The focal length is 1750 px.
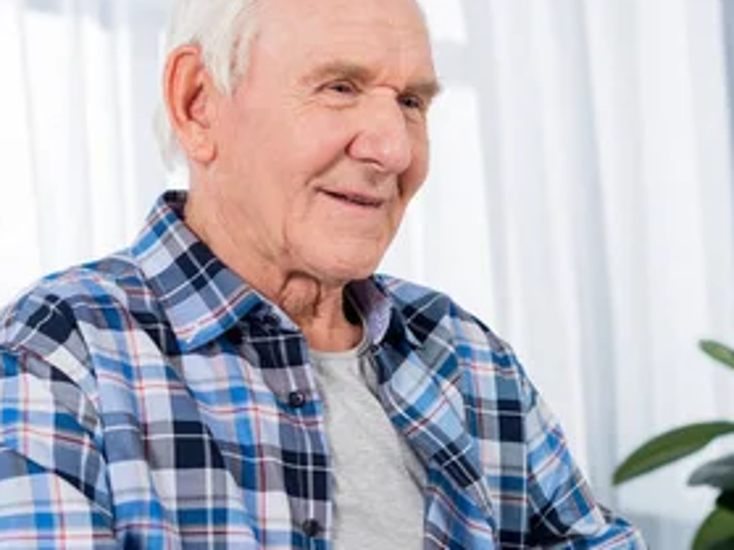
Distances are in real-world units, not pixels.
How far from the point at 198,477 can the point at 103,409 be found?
0.32ft

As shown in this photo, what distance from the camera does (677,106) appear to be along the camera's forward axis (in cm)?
372

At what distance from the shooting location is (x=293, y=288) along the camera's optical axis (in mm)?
1619

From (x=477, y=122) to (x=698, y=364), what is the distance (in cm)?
74

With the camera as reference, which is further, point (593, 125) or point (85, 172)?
point (593, 125)

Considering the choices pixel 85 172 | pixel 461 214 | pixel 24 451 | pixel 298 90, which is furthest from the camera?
pixel 461 214

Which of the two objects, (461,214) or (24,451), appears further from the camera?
(461,214)

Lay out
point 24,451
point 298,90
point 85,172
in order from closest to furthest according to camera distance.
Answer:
1. point 24,451
2. point 298,90
3. point 85,172

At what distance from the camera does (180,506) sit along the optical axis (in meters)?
1.37

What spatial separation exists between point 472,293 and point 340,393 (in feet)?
5.64

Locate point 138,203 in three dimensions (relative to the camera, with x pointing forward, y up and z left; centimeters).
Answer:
(282, 11, 37)

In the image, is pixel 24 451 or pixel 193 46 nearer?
pixel 24 451

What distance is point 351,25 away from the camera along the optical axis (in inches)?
61.6

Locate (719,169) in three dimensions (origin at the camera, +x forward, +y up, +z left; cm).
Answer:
(373, 23, -75)

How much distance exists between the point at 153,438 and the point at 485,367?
1.42 feet

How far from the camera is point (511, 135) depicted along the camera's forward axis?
11.2 ft

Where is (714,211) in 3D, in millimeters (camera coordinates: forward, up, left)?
(3725, 135, -742)

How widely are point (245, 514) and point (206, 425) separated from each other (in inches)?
3.1

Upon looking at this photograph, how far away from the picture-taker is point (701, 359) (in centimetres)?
366

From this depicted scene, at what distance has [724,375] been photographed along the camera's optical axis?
3.70m

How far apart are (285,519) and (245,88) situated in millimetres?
403

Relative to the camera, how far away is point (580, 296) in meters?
3.48

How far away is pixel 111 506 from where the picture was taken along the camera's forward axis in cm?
132
